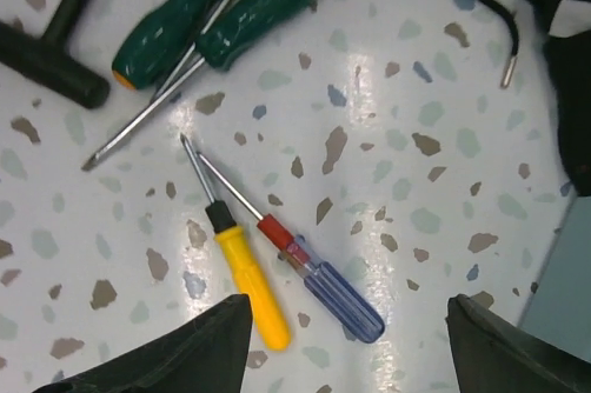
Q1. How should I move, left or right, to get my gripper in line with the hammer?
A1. left

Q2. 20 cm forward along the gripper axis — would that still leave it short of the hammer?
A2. No.

